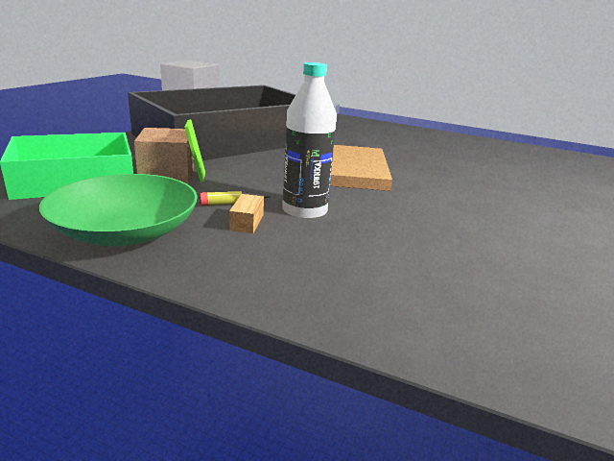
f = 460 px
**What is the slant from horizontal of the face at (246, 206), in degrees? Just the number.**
0

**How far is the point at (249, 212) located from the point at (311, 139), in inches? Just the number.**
5.0

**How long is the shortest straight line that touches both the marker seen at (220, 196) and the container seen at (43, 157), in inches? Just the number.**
4.5

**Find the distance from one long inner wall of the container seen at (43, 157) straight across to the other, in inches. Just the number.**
4.8

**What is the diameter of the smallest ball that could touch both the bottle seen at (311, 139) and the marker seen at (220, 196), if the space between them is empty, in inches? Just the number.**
0.8

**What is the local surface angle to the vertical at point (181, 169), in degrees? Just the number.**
0

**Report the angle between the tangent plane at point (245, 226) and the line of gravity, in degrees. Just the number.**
0

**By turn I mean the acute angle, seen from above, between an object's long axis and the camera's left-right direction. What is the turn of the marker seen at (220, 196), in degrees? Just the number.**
16

